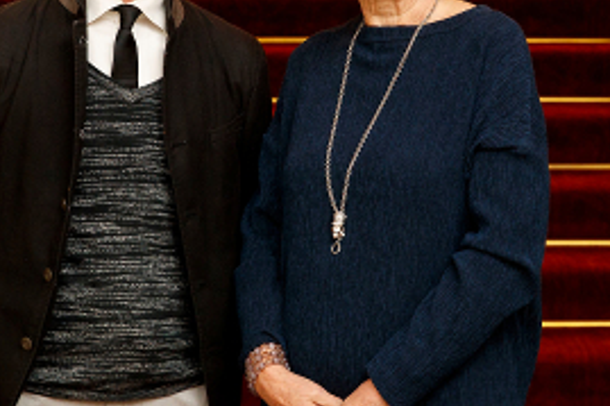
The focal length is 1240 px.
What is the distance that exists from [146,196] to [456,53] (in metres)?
0.47

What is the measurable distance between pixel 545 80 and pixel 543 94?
0.13ft

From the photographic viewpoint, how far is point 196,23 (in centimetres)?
179

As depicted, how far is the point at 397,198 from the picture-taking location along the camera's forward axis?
1.61m

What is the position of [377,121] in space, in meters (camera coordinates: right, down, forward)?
(0.10, -0.11, 1.64)

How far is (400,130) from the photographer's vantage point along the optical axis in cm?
163

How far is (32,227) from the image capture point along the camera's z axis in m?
1.69

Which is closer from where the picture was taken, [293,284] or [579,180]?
[293,284]

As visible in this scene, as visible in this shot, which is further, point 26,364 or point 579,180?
point 579,180

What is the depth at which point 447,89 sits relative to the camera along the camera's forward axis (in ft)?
5.35

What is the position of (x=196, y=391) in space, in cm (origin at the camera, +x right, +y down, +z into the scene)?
(-15, 26, 177)

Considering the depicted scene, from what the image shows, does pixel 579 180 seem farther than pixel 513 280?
Yes

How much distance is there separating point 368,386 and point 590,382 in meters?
1.44

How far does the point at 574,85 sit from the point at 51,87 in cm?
223

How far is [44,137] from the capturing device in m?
1.70

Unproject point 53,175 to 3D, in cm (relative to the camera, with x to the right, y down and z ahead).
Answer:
(-34, -4, 169)

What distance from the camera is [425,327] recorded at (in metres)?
1.55

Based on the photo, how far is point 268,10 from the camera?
12.5 feet

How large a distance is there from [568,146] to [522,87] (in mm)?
1916

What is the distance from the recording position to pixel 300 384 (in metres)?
1.62

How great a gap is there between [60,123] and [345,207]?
0.41 metres
